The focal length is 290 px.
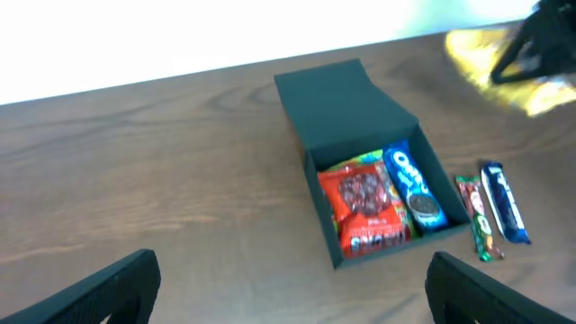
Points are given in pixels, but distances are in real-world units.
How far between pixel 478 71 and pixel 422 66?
349 mm

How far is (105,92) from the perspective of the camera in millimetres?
638

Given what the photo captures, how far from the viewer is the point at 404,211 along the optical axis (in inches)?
18.75

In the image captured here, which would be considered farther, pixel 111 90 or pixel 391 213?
pixel 111 90

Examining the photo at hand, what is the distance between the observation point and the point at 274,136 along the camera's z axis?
0.58 meters

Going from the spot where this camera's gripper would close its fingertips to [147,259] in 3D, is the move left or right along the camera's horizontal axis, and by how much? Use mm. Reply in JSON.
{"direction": "left", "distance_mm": 43}

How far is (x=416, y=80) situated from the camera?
0.64 metres

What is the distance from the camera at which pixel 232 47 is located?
634 millimetres

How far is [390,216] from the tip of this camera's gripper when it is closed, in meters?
0.38

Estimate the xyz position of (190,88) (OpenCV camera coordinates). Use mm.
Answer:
(-218, -160, 637)

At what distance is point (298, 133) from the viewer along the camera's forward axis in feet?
1.66

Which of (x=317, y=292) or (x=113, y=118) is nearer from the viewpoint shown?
(x=317, y=292)

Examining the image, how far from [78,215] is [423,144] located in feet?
1.99

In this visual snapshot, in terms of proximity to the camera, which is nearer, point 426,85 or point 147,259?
point 147,259

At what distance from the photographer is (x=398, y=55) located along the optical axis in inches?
26.50

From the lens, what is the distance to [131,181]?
0.54m

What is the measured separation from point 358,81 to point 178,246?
18.93 inches

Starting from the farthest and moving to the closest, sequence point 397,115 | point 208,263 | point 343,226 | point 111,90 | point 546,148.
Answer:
point 111,90, point 546,148, point 397,115, point 208,263, point 343,226

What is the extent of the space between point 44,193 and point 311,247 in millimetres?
494

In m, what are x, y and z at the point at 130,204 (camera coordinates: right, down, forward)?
(-0.283, 0.076, 0.515)

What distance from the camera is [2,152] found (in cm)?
57.2

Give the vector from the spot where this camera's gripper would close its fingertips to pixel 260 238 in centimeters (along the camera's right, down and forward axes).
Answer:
(-4.8, 9.2, 39.0)

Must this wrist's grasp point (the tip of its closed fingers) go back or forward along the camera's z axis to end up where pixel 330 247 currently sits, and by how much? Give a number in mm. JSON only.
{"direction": "forward", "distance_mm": 359}

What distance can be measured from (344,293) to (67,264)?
44.6 cm

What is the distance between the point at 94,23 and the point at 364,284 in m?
0.66

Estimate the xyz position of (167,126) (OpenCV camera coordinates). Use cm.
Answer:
(-24.8, -7.2, 59.2)

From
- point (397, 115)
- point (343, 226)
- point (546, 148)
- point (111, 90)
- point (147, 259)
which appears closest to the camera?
point (147, 259)
